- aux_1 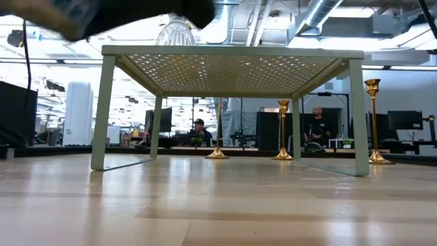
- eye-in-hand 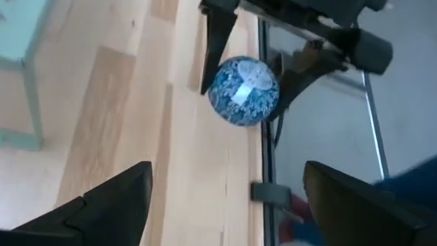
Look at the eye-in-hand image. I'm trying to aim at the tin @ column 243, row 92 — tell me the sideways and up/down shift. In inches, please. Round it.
1 inch to the right and 0 inches up should do it.
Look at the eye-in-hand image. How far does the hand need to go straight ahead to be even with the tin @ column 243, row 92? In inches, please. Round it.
Close to 5 inches.
